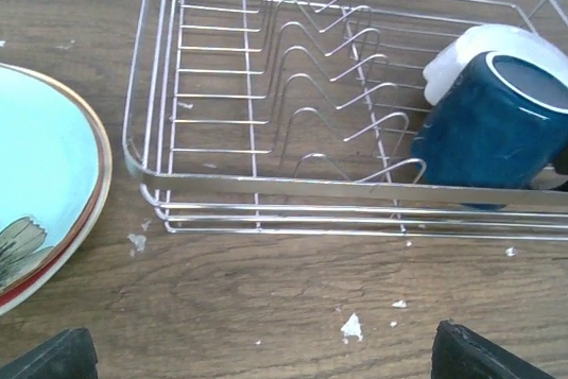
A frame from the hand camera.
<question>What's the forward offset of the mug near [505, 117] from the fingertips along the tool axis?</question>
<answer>~189 millimeters</answer>
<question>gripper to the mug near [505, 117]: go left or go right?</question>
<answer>right</answer>
